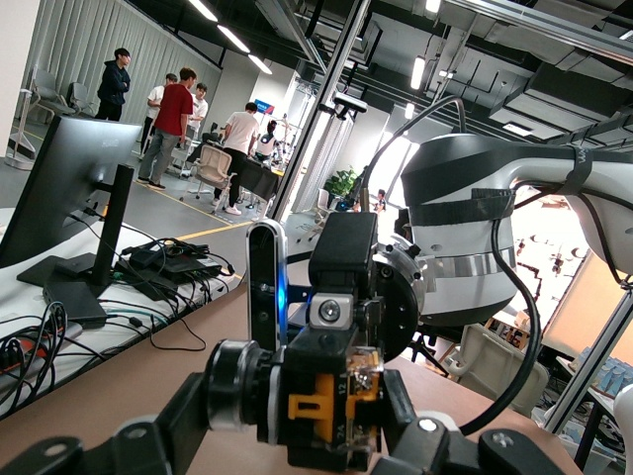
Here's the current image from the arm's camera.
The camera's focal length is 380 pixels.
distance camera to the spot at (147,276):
115cm
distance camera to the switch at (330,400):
13cm
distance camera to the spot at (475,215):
35cm
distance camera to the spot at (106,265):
103cm
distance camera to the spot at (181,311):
110cm
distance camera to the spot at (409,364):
140cm
